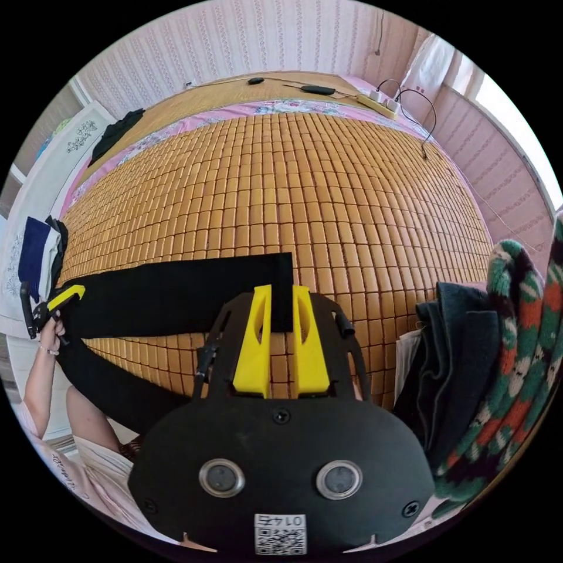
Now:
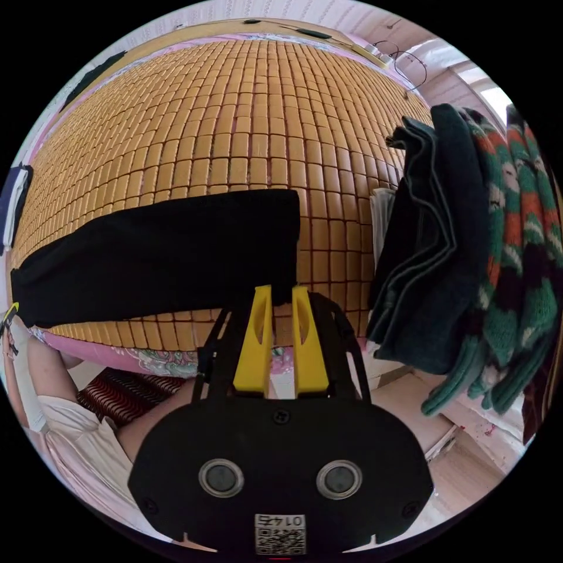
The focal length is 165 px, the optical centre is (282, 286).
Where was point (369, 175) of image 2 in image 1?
[398, 314]
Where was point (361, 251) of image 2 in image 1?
[383, 391]
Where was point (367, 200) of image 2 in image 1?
[393, 344]
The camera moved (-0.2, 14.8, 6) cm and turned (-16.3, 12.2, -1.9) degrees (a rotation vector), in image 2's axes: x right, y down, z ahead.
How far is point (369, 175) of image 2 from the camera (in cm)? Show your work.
Same point in image 1: (398, 314)
Lens distortion: too large to triangulate
Depth ~ 19.4 cm
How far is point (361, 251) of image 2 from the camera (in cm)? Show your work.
Same point in image 1: (383, 391)
Lens distortion: too large to triangulate
Depth ~ 20.3 cm
